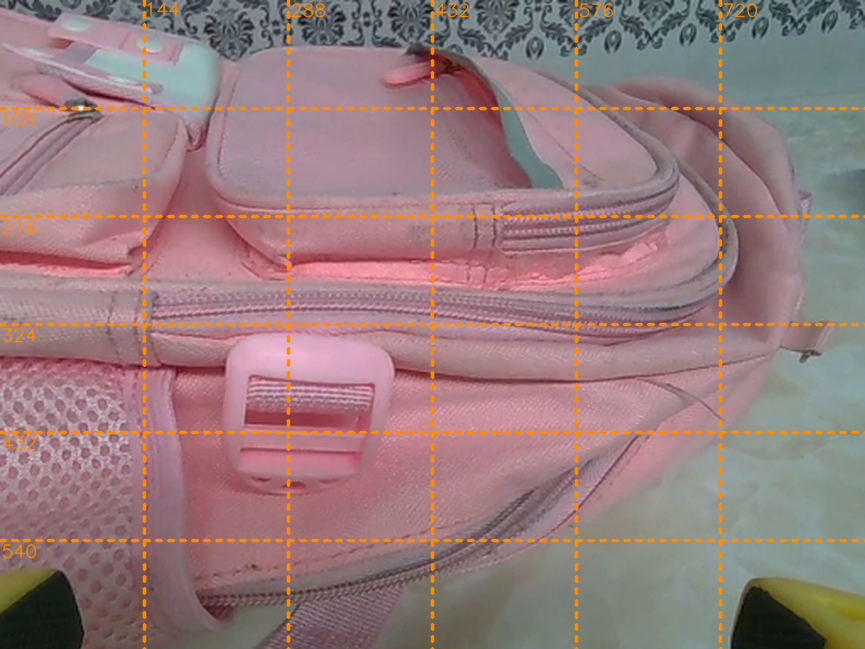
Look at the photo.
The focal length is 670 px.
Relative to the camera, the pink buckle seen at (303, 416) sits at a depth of 14.1 centimeters.
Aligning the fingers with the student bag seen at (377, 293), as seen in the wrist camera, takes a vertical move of 1.9 centimeters up.
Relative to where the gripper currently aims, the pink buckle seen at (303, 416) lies 2.1 centimeters to the left and 0.0 centimeters up.
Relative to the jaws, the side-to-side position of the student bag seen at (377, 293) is 0.6 centimeters to the left.
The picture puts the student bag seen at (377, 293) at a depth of 15.5 centimeters.
